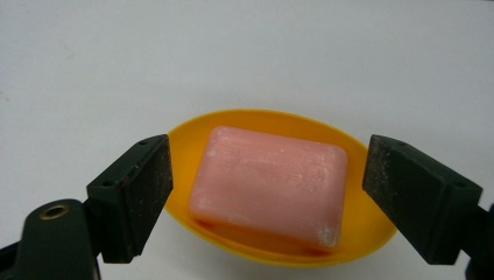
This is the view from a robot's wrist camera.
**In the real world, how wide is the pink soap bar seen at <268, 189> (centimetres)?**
The breadth of the pink soap bar seen at <268, 189> is about 4.9 centimetres.

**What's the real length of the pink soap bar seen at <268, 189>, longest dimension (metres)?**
The overall length of the pink soap bar seen at <268, 189> works out to 0.074 metres.

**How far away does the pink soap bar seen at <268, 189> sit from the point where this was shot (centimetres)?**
From where the picture was taken, the pink soap bar seen at <268, 189> is about 12.5 centimetres away.

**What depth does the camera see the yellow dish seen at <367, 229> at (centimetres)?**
In camera coordinates, the yellow dish seen at <367, 229> has a depth of 12.1 centimetres.

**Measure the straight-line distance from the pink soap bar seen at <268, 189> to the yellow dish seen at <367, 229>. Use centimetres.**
The pink soap bar seen at <268, 189> and the yellow dish seen at <367, 229> sit about 5.1 centimetres from each other.

